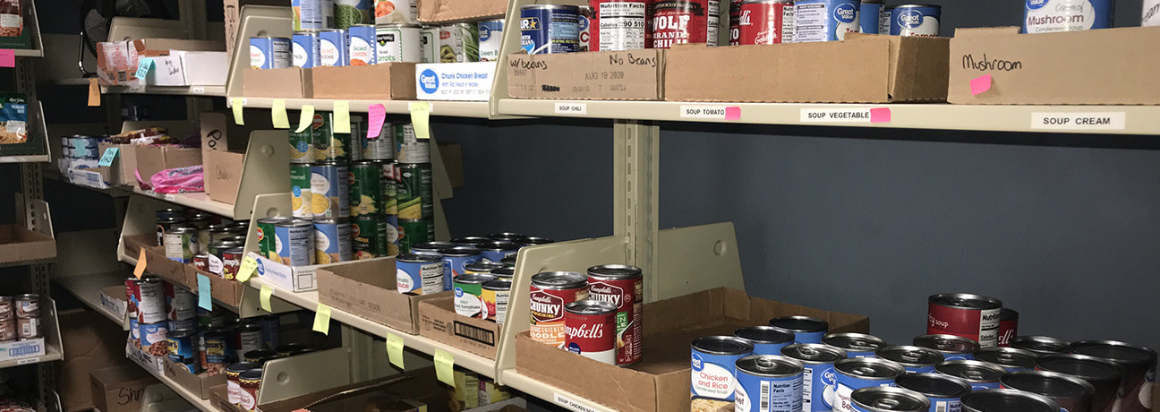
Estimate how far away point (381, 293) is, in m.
2.193
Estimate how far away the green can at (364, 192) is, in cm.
248.8
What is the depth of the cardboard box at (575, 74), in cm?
156.0
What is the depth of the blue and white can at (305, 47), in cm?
234.8
